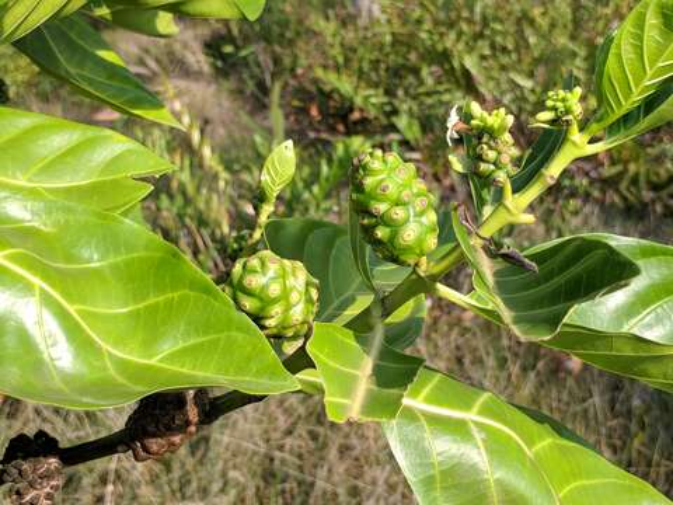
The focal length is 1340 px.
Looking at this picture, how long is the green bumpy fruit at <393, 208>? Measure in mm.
about 59 millimetres

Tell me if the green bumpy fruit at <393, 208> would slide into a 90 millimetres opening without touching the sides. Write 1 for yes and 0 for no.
1

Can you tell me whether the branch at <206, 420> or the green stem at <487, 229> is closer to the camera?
the green stem

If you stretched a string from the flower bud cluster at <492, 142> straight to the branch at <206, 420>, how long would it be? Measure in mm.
about 228 millimetres

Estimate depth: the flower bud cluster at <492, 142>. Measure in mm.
about 671 millimetres

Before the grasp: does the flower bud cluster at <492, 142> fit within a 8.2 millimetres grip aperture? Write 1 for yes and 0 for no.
0

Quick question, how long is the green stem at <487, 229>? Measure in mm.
about 145 millimetres

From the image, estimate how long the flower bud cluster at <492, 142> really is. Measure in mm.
about 40 millimetres

